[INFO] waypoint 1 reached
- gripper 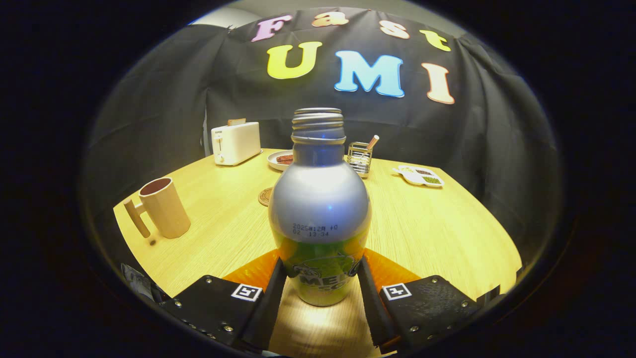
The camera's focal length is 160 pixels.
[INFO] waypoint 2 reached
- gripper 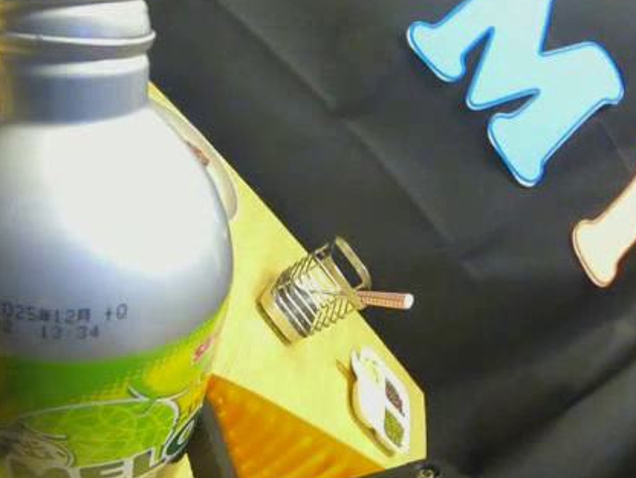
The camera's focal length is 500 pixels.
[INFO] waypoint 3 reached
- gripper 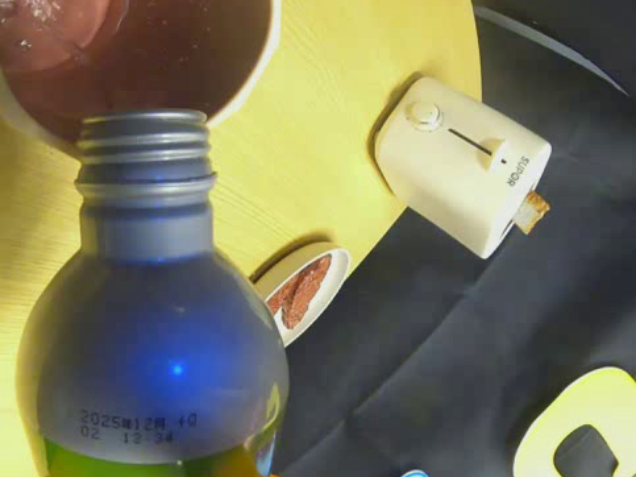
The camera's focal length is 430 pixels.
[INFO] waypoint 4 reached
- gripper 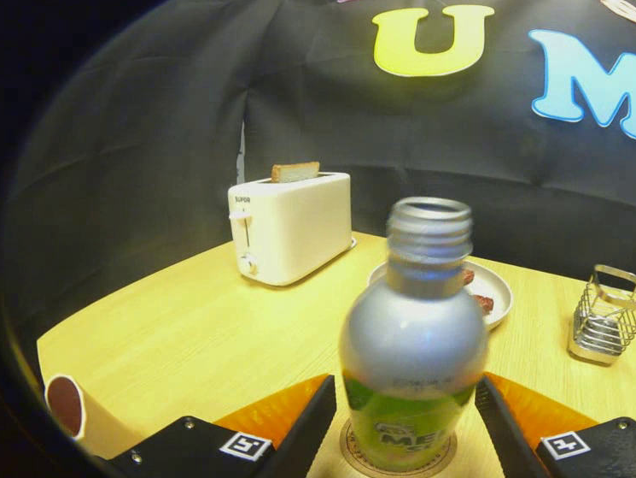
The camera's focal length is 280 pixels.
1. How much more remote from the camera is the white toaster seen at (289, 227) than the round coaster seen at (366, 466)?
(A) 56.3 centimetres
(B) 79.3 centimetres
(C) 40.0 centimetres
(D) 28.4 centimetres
D
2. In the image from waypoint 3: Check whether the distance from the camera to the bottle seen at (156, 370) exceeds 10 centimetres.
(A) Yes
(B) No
B
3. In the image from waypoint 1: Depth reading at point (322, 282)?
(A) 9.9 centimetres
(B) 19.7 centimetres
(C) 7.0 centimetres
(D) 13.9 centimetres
A
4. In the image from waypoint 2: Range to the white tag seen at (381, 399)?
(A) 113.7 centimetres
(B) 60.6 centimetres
B
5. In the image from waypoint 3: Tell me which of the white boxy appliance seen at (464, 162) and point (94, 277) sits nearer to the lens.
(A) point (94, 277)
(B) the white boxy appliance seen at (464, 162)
A
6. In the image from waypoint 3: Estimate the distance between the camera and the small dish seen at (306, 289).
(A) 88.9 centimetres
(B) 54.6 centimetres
B
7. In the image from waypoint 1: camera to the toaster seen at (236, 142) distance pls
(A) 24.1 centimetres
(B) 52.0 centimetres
B
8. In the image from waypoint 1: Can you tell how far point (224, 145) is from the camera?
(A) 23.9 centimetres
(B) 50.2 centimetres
B
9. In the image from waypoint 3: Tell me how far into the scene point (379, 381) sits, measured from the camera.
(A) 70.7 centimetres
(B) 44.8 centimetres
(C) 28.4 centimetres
A
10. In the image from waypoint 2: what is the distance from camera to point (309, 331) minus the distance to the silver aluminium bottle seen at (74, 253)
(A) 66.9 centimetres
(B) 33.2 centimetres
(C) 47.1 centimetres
C
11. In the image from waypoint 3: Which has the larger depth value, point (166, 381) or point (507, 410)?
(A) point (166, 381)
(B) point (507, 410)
B
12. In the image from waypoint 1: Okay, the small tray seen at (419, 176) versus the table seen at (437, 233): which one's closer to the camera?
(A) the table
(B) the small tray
A
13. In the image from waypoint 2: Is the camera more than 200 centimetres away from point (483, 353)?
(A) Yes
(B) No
B
